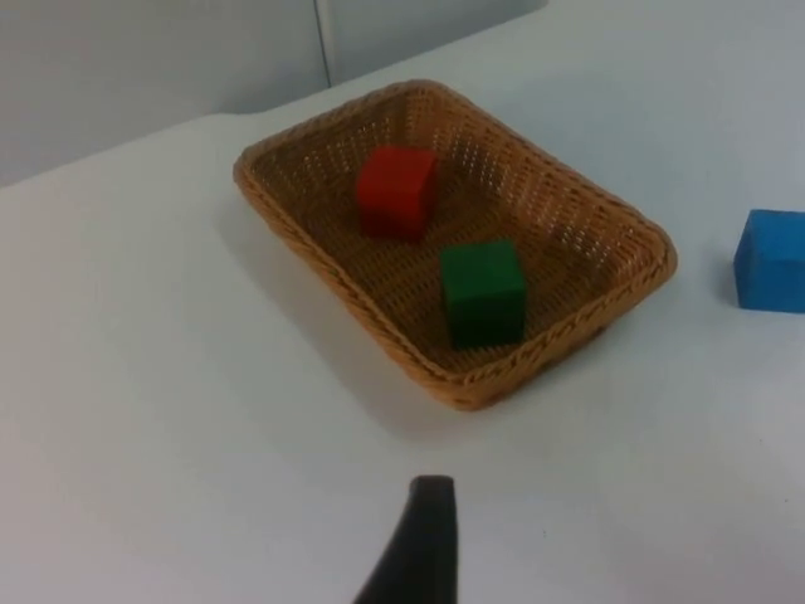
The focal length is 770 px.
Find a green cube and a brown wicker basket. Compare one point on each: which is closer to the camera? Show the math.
Green cube: pixel (482, 276), depth ≈ 48.6 cm
Brown wicker basket: pixel (594, 257), depth ≈ 53.8 cm
Comparison: 48.6 < 53.8
Answer: green cube
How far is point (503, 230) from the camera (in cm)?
58.8
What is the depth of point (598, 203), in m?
0.522
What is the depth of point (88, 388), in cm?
52.7
